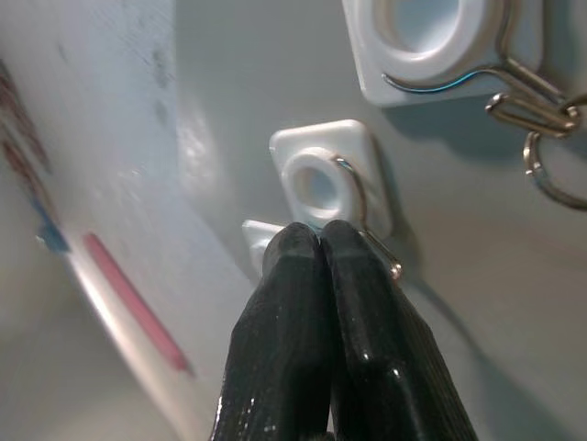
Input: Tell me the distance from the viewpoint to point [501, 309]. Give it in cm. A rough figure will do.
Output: 11
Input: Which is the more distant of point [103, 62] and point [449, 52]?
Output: point [103, 62]
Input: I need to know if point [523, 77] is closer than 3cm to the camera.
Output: no
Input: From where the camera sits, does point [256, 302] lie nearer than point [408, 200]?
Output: yes
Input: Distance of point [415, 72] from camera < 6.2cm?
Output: no
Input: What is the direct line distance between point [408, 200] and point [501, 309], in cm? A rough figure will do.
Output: 4
